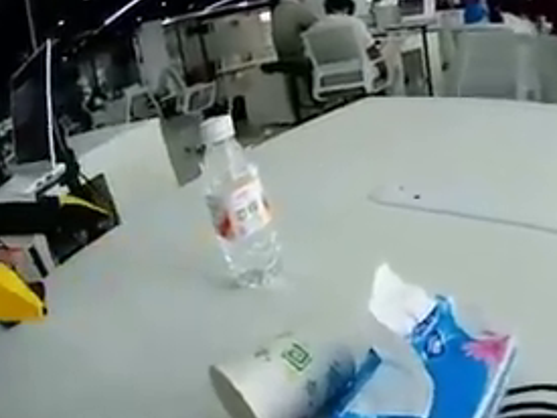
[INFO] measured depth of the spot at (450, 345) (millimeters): 258
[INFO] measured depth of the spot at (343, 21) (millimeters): 3026
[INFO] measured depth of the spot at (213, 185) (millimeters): 424
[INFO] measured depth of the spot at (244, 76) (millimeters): 4866
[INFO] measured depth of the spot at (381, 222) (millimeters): 518
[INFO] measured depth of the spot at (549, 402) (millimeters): 210
